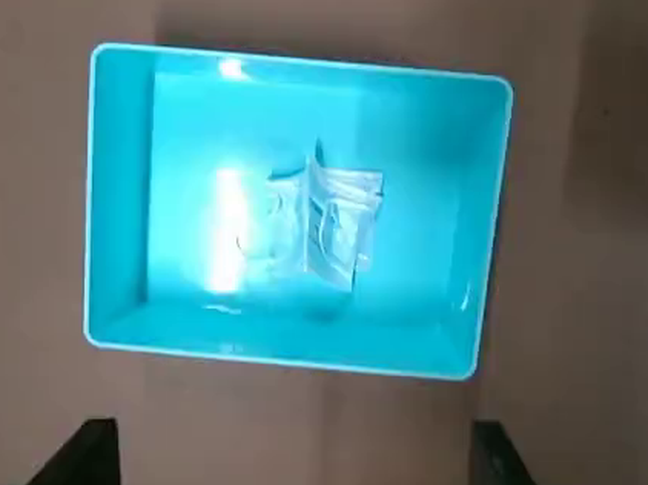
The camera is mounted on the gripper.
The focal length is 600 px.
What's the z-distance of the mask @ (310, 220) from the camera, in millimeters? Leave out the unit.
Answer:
563
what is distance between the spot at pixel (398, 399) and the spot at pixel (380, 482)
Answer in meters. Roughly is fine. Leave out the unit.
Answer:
0.09
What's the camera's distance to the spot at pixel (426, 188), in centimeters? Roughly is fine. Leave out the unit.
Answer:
56
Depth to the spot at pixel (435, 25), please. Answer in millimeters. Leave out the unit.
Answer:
535
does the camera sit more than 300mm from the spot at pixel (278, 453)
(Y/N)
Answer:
Y
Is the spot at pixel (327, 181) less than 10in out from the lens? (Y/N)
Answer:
N
